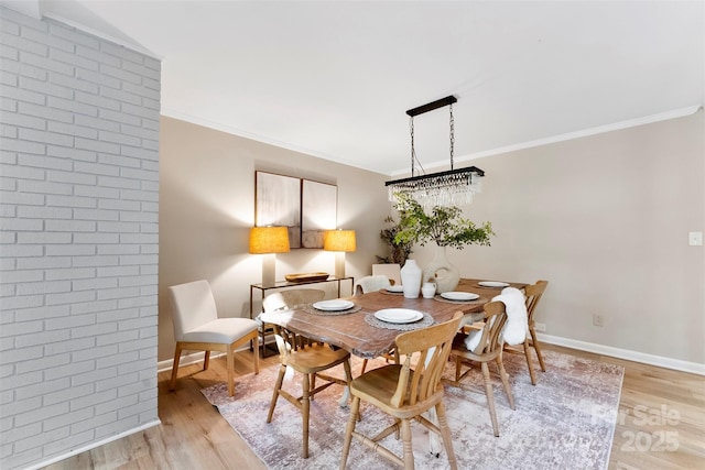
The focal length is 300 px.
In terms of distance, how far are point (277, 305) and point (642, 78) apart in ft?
10.6

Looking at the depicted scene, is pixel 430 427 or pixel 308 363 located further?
pixel 308 363

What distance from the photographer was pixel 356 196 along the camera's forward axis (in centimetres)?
458

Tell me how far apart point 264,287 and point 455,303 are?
1920 millimetres

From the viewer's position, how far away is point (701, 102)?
261cm

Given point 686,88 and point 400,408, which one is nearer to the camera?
point 400,408

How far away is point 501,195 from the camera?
12.6 feet

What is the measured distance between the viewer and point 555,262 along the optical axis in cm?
344

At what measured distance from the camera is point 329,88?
236 centimetres

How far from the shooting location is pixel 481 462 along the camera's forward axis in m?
1.60

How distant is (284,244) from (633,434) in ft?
10.1

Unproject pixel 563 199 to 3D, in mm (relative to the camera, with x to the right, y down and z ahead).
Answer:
(2426, -405, 3396)

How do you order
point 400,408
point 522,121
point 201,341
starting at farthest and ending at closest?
1. point 522,121
2. point 201,341
3. point 400,408

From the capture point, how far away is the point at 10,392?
148 centimetres

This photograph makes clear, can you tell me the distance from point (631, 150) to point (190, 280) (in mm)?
4626

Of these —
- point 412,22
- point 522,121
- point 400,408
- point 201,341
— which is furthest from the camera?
point 522,121

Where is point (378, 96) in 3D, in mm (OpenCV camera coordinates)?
(218, -1167, 2482)

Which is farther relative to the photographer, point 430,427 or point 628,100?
point 628,100

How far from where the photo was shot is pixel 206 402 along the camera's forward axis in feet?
7.22

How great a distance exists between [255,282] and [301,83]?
2.16 metres

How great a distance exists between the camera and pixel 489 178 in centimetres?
395

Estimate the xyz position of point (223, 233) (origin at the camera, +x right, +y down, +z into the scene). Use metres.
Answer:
(-1.37, -0.01, 3.13)

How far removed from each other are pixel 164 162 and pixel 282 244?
1342mm
